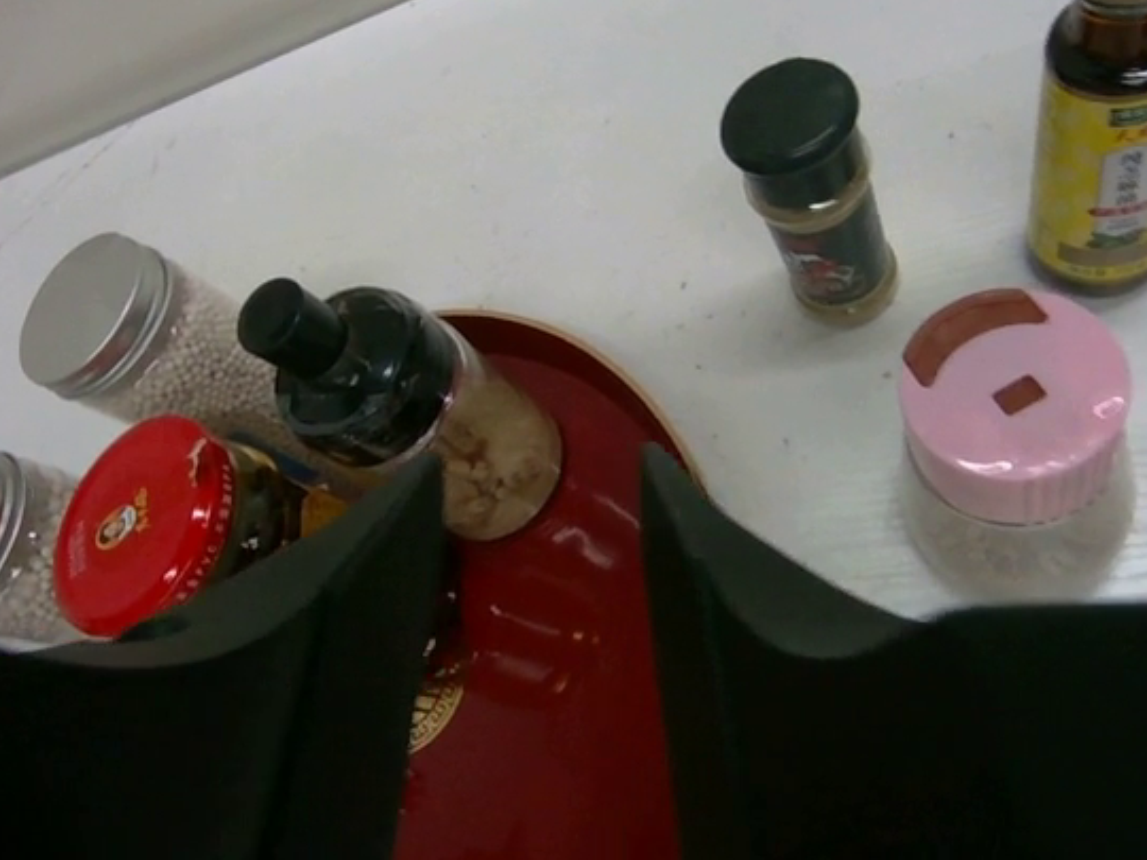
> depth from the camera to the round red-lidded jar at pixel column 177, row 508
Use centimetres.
about 23.4 centimetres
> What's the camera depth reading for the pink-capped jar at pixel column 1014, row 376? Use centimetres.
about 18.2 centimetres
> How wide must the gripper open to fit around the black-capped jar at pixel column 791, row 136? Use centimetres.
about 3.6 centimetres
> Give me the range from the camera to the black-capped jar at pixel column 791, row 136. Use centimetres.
about 24.0 centimetres
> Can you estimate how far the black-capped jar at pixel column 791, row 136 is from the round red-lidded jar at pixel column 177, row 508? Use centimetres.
about 20.4 centimetres
